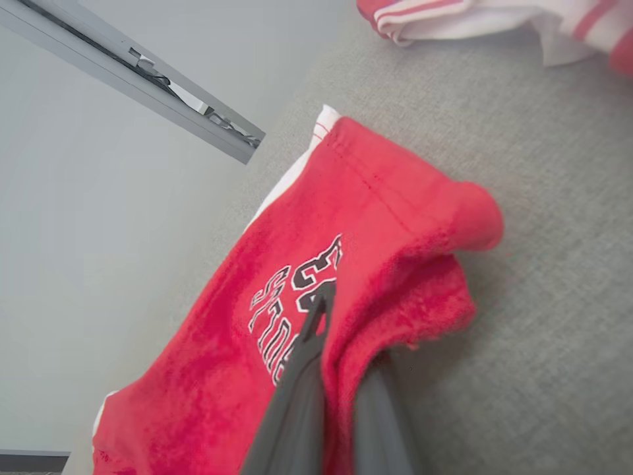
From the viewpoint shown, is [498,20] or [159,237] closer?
[498,20]

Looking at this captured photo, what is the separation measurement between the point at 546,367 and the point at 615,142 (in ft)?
0.203

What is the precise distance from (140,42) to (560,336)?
2.032 feet

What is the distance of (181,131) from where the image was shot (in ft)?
1.888

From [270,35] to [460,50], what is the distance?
0.490 meters

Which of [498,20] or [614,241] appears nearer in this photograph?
[614,241]

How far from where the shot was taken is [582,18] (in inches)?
3.24

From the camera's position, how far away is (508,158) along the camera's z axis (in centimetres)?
10.3

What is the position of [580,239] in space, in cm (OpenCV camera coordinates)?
(6.8, 0.0, 7.9)

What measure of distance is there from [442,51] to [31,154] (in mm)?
629

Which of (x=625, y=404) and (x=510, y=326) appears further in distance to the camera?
(x=510, y=326)

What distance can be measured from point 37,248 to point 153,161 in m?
0.265

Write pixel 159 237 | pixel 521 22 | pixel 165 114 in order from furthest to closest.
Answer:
pixel 159 237, pixel 165 114, pixel 521 22

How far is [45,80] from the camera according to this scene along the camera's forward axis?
49.1 centimetres

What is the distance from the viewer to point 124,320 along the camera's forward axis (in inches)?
28.46

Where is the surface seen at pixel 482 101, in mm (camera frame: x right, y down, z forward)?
(61, -50, 119)

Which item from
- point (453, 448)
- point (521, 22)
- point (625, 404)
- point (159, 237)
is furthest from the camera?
point (159, 237)

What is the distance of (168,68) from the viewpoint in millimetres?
534

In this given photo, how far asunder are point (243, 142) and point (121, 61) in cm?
20.9

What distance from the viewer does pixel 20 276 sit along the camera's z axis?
2.013 ft

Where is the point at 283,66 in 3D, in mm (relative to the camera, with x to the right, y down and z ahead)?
(-55, -286, 573)

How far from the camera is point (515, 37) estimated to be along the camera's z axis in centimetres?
11.9

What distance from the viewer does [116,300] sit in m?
0.693
